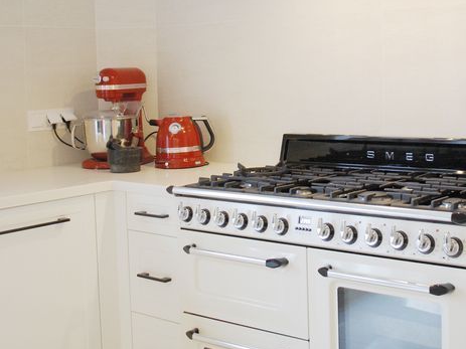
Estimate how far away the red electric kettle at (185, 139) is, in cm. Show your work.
Edge pixels: (155, 142), (214, 142)
Real size: about 23.1 cm
Apparent size = 214 - 155 = 59 px
Focal length: about 770 px
Depth = focal length * real size / apparent size = 770 * 23.1 / 59 = 301.5 cm
